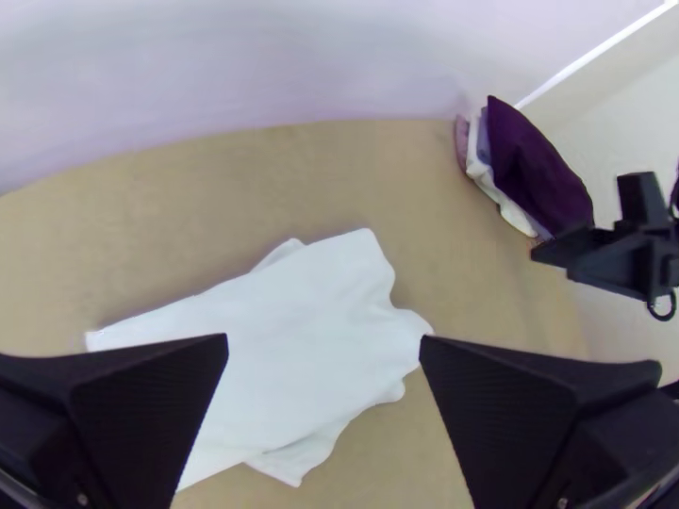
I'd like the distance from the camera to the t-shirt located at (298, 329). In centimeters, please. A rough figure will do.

32 centimeters.

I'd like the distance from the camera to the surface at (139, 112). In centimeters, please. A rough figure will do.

34 centimeters.

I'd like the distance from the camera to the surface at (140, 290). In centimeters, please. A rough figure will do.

27 centimeters.

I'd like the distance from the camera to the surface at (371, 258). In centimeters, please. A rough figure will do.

35 centimeters.

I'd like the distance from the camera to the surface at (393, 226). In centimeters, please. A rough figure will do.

44 centimeters.

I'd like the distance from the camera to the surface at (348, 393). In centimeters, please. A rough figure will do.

33 centimeters.

